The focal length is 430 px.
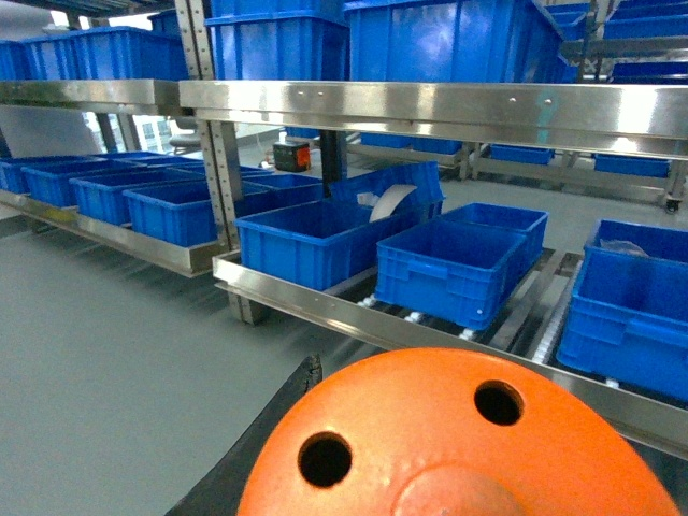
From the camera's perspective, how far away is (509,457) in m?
0.069

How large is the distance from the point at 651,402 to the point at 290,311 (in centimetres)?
92.1

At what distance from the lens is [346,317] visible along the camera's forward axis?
47.13 inches

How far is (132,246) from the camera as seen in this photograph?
173.0cm

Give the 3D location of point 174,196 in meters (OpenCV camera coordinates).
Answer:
(-0.778, -0.313, 1.901)

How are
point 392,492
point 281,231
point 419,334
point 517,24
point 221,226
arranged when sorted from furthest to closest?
point 221,226, point 281,231, point 419,334, point 517,24, point 392,492

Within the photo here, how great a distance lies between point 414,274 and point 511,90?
0.532m

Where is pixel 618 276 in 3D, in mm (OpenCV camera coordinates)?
(772, 29, 1230)

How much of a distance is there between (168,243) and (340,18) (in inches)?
38.75

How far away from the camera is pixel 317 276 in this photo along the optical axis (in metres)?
1.230

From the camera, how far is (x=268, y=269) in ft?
4.396

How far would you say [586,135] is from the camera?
71.7 cm

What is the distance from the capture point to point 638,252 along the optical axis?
1.375m

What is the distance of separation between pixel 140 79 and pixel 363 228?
2.662 ft

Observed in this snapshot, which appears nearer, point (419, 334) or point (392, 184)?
point (419, 334)

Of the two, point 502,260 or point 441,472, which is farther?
point 502,260

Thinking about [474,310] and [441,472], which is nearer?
[441,472]

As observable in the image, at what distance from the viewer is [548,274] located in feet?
4.813

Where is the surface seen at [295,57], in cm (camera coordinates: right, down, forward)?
(-13.0, -49.4, 101.0)

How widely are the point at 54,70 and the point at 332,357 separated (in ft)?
5.066

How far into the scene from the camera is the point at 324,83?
3.097 ft

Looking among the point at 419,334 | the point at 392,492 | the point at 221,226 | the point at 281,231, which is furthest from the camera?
the point at 221,226

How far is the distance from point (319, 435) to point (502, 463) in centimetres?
3.1
